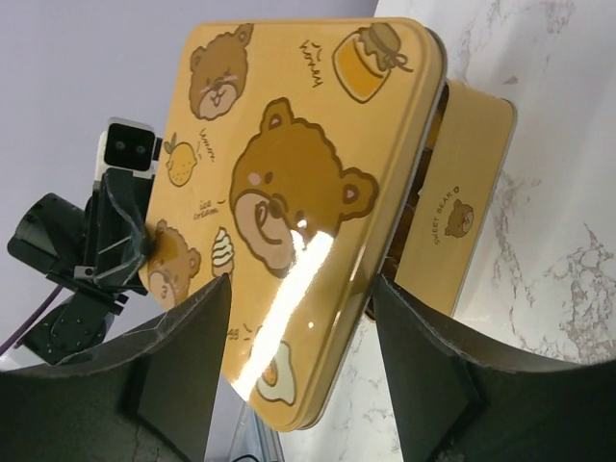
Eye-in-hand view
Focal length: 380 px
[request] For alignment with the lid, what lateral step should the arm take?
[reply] Left 0.1 cm
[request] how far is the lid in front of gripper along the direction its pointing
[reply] Roughly 6.1 cm
